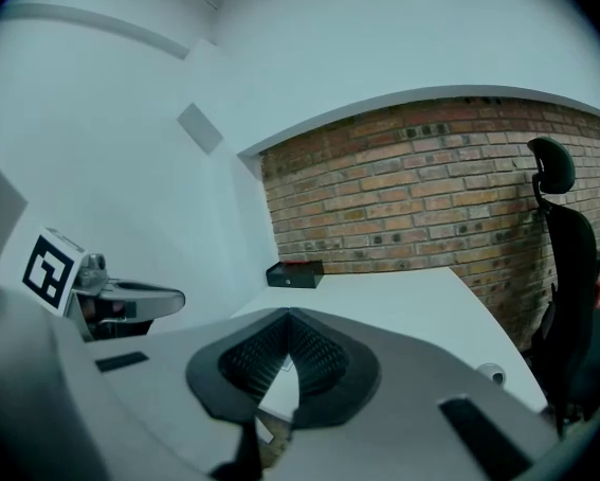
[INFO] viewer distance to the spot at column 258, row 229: 0.771 m
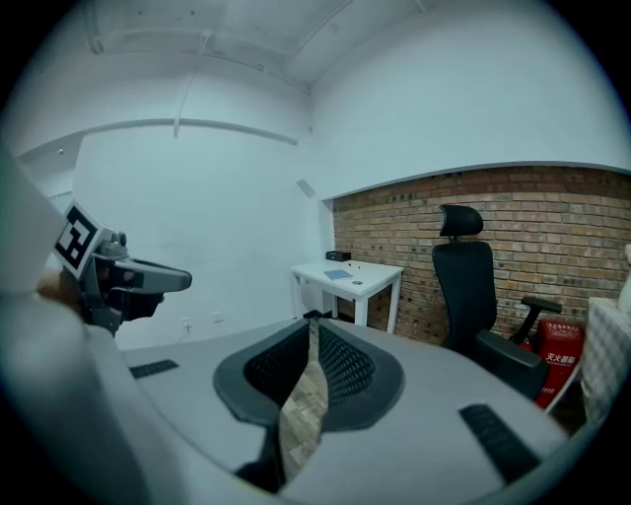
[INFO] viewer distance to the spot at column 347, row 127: 1.157 m
